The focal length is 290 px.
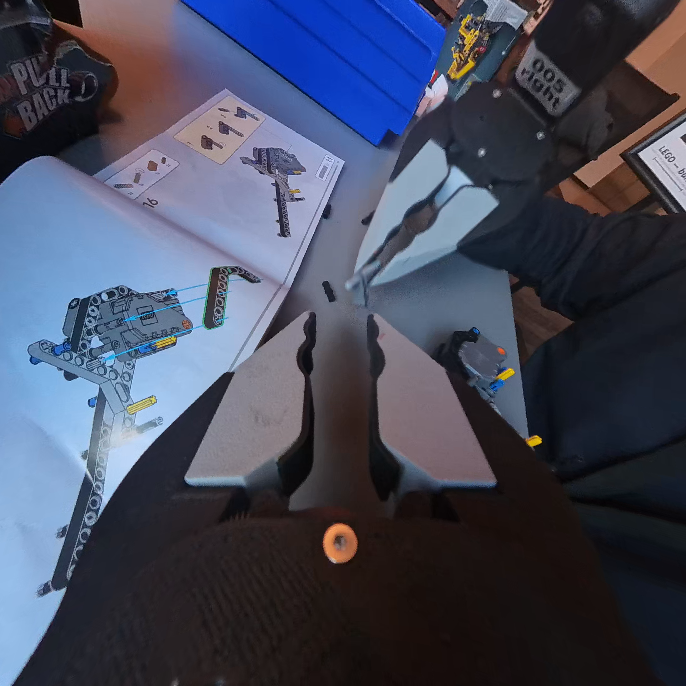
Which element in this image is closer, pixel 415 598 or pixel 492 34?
pixel 415 598

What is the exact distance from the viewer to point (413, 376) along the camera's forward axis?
0.092 meters

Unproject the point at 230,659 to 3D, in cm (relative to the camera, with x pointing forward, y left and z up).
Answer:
(3.8, 1.5, -4.2)

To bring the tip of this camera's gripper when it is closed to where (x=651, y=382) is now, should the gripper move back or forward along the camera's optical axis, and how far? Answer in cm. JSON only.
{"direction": "forward", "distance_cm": 8.0}

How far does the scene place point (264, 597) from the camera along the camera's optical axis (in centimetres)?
4.4

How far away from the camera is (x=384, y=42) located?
28.3 cm

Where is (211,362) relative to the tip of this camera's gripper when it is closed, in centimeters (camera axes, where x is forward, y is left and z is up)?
(-2.3, 5.9, -2.4)

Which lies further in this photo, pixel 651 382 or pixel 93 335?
pixel 651 382

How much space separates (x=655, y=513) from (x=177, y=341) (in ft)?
1.069

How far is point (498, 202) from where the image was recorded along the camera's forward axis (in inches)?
7.58

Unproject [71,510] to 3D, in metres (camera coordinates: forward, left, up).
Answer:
(0.105, 0.099, -0.061)

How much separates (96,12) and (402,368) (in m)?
0.391

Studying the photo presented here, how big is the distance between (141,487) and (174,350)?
7.6cm

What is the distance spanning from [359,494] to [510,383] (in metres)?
0.184

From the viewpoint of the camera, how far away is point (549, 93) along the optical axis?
17.4 cm

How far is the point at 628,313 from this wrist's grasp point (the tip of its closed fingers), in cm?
29.8

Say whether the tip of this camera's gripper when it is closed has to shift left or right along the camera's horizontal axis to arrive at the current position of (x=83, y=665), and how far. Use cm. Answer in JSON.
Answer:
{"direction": "left", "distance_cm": 3.4}

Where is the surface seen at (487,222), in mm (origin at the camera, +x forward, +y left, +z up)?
(192, -96, 80)

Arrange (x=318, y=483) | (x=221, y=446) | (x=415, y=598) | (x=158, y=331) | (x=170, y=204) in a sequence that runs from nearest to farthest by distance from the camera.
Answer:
1. (x=415, y=598)
2. (x=221, y=446)
3. (x=158, y=331)
4. (x=318, y=483)
5. (x=170, y=204)

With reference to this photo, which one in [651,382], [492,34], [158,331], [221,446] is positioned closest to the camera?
[221,446]

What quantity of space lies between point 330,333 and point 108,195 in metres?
0.138

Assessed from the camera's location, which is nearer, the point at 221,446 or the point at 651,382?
the point at 221,446

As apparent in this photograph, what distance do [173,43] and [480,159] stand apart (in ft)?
1.008

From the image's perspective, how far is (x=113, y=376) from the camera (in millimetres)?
116

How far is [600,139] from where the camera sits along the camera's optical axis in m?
0.834

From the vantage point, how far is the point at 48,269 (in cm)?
12.0

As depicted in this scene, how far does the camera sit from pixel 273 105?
0.299 m
